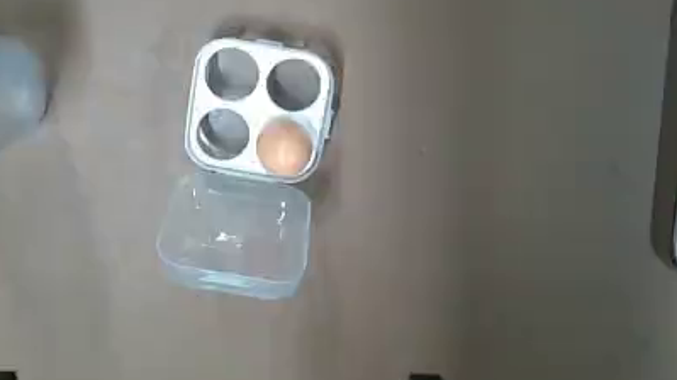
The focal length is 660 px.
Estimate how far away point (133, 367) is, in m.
0.603
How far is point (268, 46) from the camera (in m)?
0.485
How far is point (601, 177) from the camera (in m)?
0.526
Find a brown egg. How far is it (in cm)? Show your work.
Pixel: (285, 148)
Opposite edges: (264, 129), (303, 168)
Apparent size = sqrt((303 - 264)**2 + (168 - 129)**2) = 55 px
Physical size ~ 4.1 cm
Depth = focal length * physical size / apparent size = 660 * 4.1 / 55 = 49.2 cm
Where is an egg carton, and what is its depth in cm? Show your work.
Pixel: (251, 83)
Opposite edges: (188, 99), (331, 119)
Apparent size = sqrt((331 - 188)**2 + (119 - 99)**2) = 144 px
Physical size ~ 10.9 cm
Depth = focal length * physical size / apparent size = 660 * 10.9 / 144 = 50.0 cm
